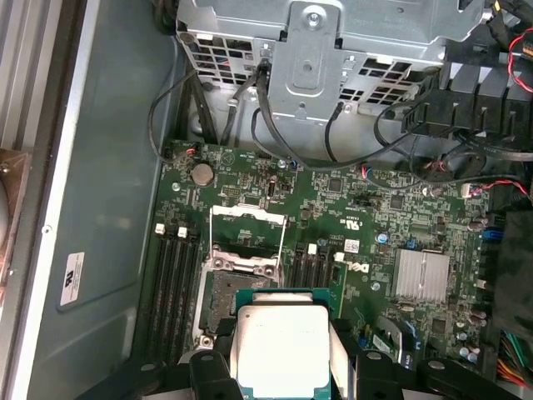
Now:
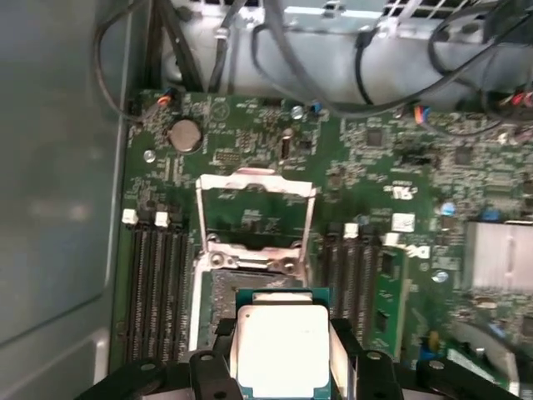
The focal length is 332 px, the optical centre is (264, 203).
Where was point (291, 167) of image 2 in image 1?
[275, 202]
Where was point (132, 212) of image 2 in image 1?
[162, 226]
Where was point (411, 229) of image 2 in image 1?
[357, 251]
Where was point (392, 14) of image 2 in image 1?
[353, 99]
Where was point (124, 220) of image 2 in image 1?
[156, 231]
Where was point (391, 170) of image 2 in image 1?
[345, 208]
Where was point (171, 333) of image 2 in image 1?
[181, 314]
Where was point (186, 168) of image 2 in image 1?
[201, 197]
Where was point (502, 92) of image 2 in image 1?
[428, 157]
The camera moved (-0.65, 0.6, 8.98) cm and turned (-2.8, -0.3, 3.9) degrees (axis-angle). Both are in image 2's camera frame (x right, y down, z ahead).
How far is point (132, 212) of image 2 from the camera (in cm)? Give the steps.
In image 1: (162, 226)
Lens distortion: small
Without the rotation = (162, 226) rotated by (2.8, 0.3, -3.9) degrees = (165, 217)
Shift in x = 165 - 132 = 33 px
Pixels from centre = 165 - 264 = -99 px
Depth = (focal length * move right - pixels from centre * move ahead) / shift = (332 * (-0.65) - (-99) * 8.98) / 33 = (-215.8 - (-889.02)) / 33 = 673.22 / 33 = 20.4 cm
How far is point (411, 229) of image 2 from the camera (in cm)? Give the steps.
In image 1: (357, 251)
Lens distortion: small
Without the rotation = (357, 251) rotated by (2.8, 0.3, -3.9) degrees = (361, 228)
Shift in x = 361 - 411 = -50 px
Pixels from centre = 361 - 264 = 97 px
Depth = (focal length * move right - pixels from centre * move ahead) / shift = (332 * (-0.65) - 97 * 8.98) / (-50) = (-215.8 - 871.06) / (-50) = -1086.86 / (-50) = 21.7 cm
